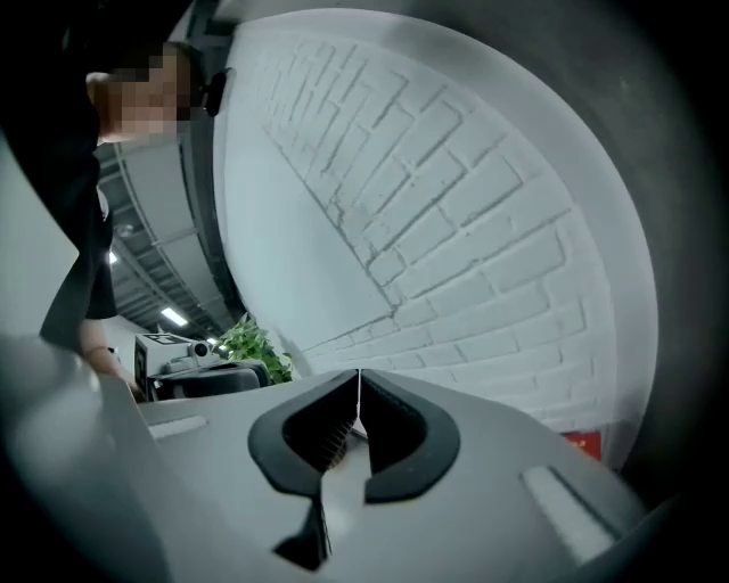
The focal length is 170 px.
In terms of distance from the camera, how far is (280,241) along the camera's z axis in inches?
26.35

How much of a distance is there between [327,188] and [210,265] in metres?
3.315

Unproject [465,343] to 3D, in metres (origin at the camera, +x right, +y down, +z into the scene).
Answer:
(0.207, 0.110, 0.321)

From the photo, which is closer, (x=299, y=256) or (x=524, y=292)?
(x=524, y=292)

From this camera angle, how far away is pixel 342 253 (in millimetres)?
448

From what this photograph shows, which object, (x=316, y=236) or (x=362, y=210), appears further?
(x=316, y=236)

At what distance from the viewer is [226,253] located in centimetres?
218.7

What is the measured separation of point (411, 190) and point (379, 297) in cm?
25.3

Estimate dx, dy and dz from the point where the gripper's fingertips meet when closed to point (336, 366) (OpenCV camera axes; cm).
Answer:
(-14.4, 34.2, 73.8)

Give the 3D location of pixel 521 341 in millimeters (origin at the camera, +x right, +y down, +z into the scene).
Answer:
(278, 91, 240)

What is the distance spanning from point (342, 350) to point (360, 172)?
64.2 centimetres

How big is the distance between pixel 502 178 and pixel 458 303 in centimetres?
21.9

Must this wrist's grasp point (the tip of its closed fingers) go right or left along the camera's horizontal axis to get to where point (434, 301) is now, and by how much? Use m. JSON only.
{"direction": "right", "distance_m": 0.146}

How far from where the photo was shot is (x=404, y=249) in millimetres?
328

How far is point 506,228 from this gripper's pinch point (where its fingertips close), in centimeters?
26.9

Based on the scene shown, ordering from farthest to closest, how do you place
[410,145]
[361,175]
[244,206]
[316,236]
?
[244,206]
[316,236]
[361,175]
[410,145]

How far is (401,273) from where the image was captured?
0.358 m

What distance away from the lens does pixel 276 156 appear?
46.4 centimetres

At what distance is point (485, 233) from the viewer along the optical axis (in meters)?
0.223

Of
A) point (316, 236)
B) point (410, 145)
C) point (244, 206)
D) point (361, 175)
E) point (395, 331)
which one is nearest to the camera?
point (410, 145)

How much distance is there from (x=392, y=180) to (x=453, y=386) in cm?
49.9

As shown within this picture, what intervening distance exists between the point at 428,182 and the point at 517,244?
166 millimetres

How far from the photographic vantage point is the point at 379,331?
48.8 centimetres

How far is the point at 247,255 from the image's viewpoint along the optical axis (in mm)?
1184

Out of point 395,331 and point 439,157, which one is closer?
point 439,157

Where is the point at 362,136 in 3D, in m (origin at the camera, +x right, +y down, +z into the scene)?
(-0.006, -0.301, 0.270)

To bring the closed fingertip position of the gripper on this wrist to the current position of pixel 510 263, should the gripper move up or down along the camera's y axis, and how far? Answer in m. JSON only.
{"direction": "up", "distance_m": 0.093}
